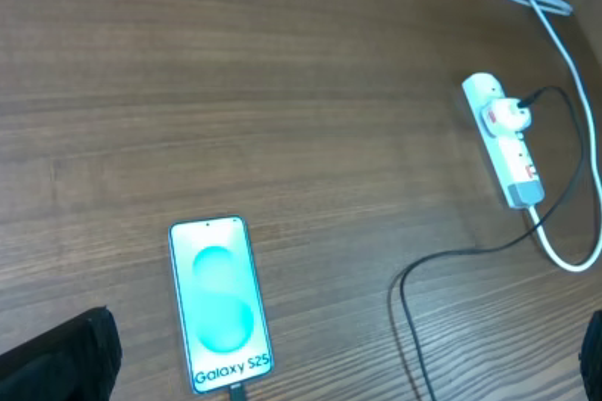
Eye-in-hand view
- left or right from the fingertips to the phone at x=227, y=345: left
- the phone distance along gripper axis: 0.229 metres
